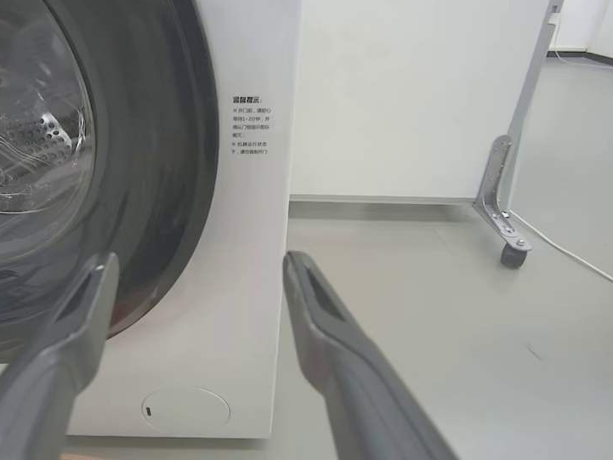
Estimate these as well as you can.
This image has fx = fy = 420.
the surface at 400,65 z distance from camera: 92.1cm.
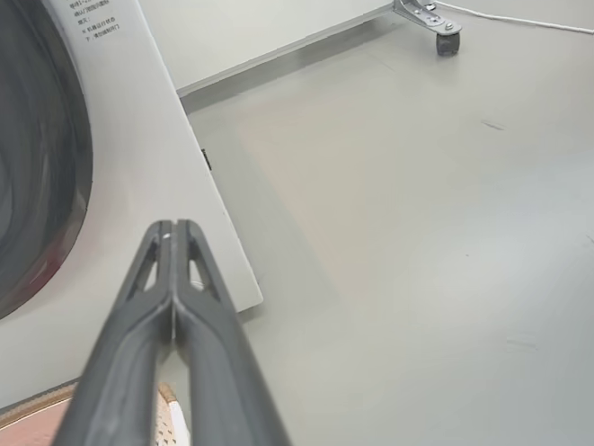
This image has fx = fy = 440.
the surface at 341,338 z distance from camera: 57.4cm.
